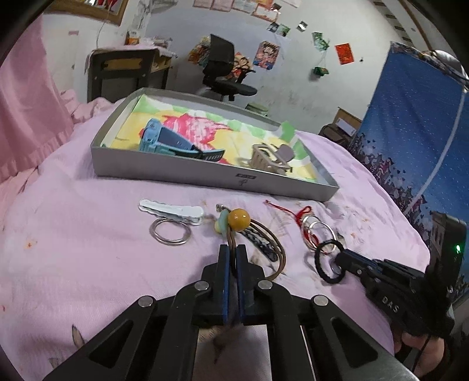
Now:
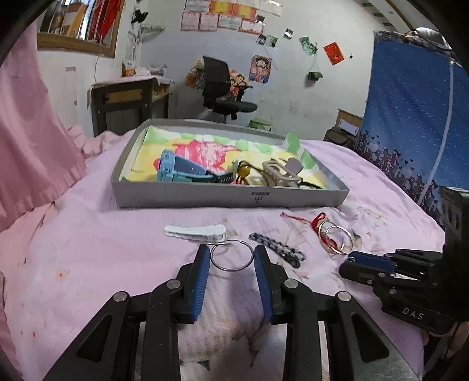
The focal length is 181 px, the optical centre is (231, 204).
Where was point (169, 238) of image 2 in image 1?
[142, 213]
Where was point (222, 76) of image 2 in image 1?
[226, 56]
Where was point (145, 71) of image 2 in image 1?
[149, 41]
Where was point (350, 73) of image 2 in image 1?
[357, 75]
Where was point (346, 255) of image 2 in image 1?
[326, 254]
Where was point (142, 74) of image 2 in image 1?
[145, 44]
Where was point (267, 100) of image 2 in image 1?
[268, 87]
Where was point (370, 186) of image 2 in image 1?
[359, 188]
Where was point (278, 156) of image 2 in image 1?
[269, 142]
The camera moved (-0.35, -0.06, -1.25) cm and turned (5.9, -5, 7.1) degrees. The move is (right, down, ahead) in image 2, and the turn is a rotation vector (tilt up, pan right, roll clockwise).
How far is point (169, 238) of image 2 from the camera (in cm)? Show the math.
In image 1: (142, 213)
Lens distortion: too large to triangulate
Depth by eye ≈ 15.4 cm
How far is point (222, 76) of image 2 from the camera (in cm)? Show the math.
In image 1: (226, 56)
Lens distortion: too large to triangulate
Depth by eye ≈ 154.1 cm
